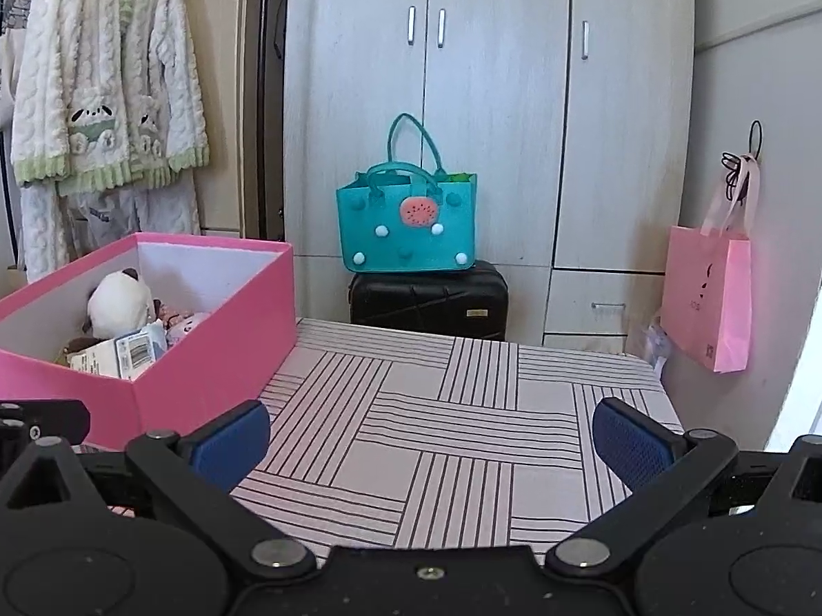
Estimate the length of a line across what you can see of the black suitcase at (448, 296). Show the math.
Actual size ≈ 35.5 cm
Endpoints: (348, 287), (508, 302)
Apparent size = √((508 − 348)² + (302 − 287)²) = 161 px
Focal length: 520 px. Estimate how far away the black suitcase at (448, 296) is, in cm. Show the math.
Depth = focal length × actual size / apparent size = 520 × 35.5 / 161 = 114.7 cm
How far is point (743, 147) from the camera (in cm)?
94.2
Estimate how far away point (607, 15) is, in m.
1.107
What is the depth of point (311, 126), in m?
1.223
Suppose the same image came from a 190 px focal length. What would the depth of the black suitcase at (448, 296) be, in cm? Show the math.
Depth = focal length × actual size / apparent size = 190 × 35.5 / 161 = 41.9 cm
